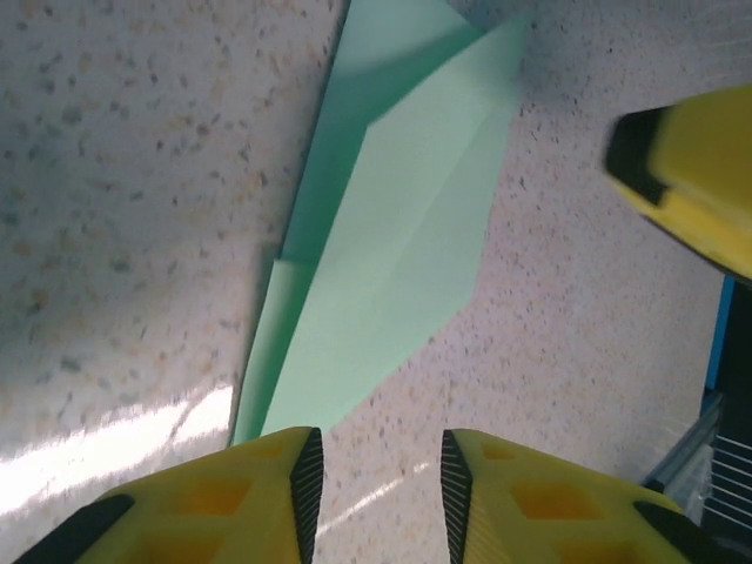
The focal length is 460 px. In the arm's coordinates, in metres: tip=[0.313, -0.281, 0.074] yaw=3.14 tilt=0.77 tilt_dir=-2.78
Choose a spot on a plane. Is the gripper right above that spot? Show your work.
Plane: at (388, 235)
Going straight down, the gripper lands at: (244, 359)
Error right in the picture ≈ 0.058 m
Error up in the picture ≈ 0.033 m
Picture right, in the arm's axes = (cos(yaw), sin(yaw)) = (cos(3.14), sin(3.14)) = (-1.000, 0.002)
Picture up, in the arm's axes = (-sin(yaw), cos(yaw)) = (-0.002, -1.000)
Move = error right × picture right + error up × picture up = 0.058 × (-1.000, 0.002) + 0.033 × (-0.002, -1.000) = (-0.058, -0.033) m
Goal = tip + move = (0.313, -0.281) + (-0.058, -0.033) = (0.255, -0.314) m
Distance to move = √((-0.058)² + (-0.033)²) = 0.067 m
Lined up (within 0.02 m)? 0.067 ≥ 0.02, so no
